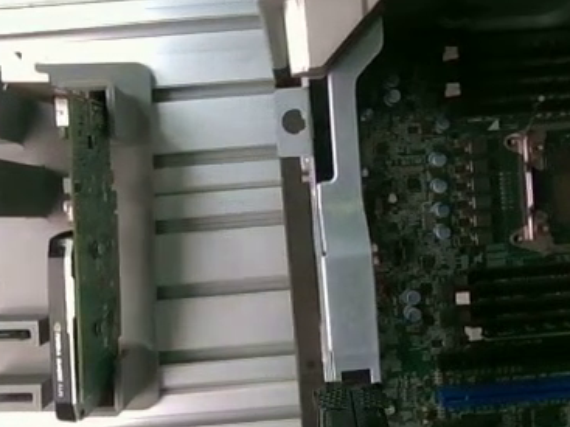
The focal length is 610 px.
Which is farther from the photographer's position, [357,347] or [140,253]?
[140,253]

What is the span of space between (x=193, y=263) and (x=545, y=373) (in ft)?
0.715

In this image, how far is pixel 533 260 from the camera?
34.6 cm

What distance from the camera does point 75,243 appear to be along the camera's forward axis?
0.959 ft

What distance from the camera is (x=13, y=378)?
363 mm

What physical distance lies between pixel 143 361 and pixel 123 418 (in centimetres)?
4.2

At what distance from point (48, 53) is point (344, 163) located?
0.792ft

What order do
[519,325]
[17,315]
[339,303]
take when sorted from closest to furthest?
[339,303] → [519,325] → [17,315]

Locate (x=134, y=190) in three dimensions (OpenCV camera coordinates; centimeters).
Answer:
(-8.9, -1.4, 37.0)

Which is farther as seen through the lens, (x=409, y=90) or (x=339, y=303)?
(x=409, y=90)

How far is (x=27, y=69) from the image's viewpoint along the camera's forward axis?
25.1cm

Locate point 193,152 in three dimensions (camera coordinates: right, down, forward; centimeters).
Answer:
(-5.5, -3.6, 37.3)

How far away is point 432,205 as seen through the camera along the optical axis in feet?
1.142

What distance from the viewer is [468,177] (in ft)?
1.138

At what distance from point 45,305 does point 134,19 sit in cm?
18.0

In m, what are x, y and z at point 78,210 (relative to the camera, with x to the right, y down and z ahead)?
(-0.098, -0.001, 0.295)

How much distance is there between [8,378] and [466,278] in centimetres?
27.1

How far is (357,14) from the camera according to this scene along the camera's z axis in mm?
204

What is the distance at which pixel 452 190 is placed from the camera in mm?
348

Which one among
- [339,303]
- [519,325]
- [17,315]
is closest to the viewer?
[339,303]

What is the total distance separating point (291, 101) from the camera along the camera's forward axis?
0.715 feet

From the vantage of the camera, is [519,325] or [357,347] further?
[519,325]

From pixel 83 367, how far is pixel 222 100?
0.171 m
